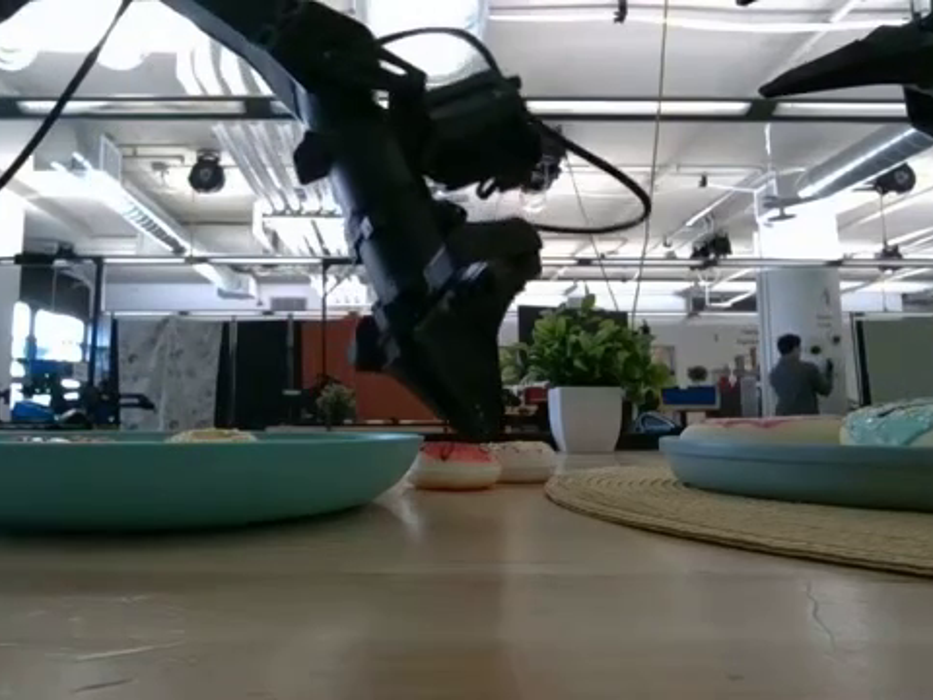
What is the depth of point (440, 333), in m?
0.35
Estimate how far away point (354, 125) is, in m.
0.40
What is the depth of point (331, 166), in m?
0.40
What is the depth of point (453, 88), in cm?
41.9
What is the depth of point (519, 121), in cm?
40.2
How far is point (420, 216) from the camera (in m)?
0.38
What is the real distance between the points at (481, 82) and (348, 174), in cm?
11.3
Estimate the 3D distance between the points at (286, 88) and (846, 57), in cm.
31.4
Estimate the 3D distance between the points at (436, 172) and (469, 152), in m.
0.03
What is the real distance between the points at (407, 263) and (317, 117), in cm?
12.9
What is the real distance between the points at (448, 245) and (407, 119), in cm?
14.6
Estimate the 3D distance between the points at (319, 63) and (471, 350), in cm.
19.6
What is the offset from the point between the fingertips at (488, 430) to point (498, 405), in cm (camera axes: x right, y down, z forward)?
0.4, -1.6, -1.4
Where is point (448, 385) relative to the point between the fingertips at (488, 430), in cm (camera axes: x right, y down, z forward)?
-2.3, -2.6, 1.9
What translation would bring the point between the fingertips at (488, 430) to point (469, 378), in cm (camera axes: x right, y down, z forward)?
-1.4, -3.3, -2.0
